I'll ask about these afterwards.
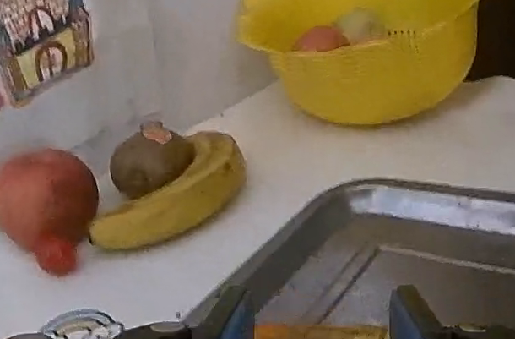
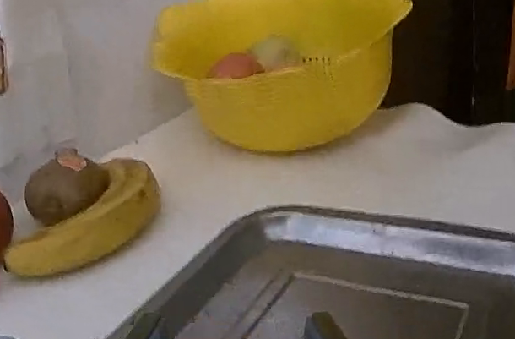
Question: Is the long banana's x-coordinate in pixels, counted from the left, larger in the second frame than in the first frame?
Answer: no

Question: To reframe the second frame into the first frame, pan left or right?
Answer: left

